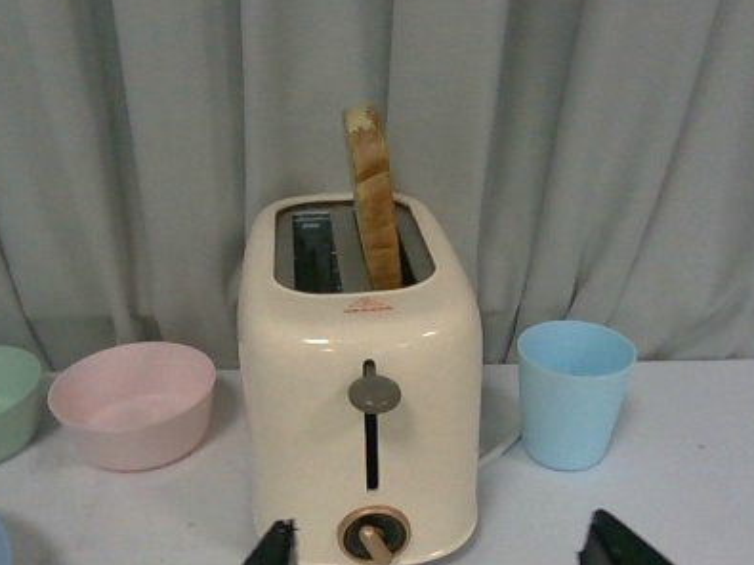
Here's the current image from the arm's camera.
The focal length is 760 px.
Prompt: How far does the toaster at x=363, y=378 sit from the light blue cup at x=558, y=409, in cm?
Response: It's about 18.9 centimetres.

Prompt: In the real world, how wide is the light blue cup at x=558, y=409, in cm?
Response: Looks like 6.4 centimetres.

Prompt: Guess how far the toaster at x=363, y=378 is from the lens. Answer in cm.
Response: I'd say 35.0 centimetres.

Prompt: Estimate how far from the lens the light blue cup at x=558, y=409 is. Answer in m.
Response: That's 0.487 metres.

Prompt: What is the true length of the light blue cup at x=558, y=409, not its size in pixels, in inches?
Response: 4.0 inches.

